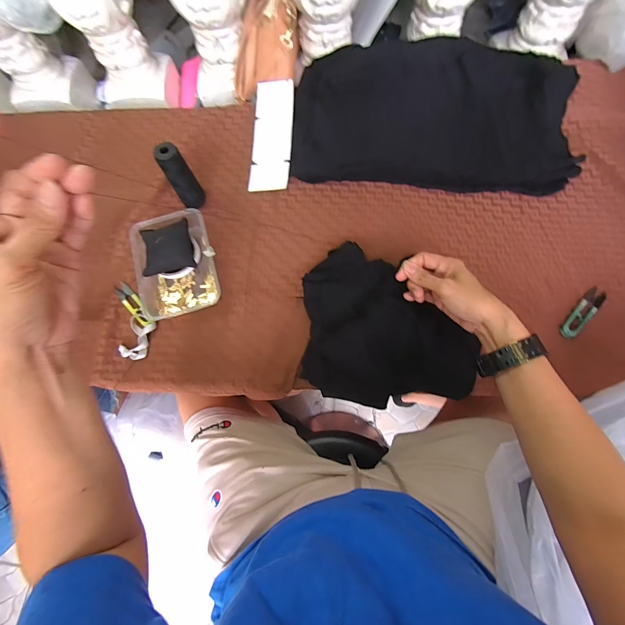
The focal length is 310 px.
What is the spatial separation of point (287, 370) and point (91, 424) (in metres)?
0.258

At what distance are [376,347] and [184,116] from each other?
0.576 m

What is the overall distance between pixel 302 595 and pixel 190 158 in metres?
0.661

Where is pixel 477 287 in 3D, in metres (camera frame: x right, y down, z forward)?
(0.197, -0.030, 0.374)

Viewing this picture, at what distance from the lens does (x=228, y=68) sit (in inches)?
25.25

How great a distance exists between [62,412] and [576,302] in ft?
2.148

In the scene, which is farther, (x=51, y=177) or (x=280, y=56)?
(x=280, y=56)

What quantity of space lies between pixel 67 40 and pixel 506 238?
4.334 feet

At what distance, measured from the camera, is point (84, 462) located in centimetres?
26.1

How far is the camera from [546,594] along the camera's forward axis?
0.333 metres

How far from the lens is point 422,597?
0.262 meters

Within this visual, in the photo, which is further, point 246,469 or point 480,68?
point 480,68

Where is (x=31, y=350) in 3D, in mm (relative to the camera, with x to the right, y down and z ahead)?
(-194, 26, 216)

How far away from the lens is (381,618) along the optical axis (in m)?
0.243

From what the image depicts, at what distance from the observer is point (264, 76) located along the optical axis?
2.008ft

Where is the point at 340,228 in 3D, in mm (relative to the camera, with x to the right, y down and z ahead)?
(48, -146, 545)

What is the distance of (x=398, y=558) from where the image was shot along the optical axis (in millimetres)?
298

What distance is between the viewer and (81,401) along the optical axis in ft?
0.847

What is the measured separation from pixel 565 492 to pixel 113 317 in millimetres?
613

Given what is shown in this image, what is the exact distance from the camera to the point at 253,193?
570 millimetres

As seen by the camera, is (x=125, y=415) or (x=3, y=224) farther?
(x=125, y=415)

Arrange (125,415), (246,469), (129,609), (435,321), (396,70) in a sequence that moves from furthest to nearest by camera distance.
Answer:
1. (125,415)
2. (396,70)
3. (246,469)
4. (435,321)
5. (129,609)

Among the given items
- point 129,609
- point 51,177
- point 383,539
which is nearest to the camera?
point 51,177
